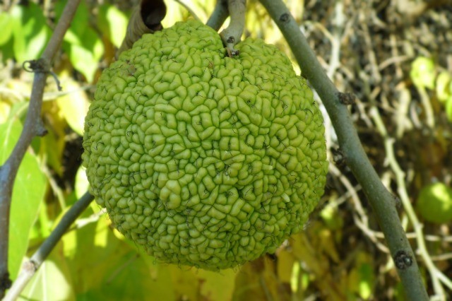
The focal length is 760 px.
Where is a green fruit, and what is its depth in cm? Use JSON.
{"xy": [203, 148], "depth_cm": 35.5}
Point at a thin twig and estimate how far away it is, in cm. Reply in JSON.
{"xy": [408, 204], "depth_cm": 60.4}
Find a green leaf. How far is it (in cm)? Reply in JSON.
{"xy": [73, 105], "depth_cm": 51.1}
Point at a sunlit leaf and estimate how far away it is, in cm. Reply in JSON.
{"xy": [87, 54], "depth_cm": 54.6}
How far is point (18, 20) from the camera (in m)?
0.547
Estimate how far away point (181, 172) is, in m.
0.353
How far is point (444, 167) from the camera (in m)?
0.728
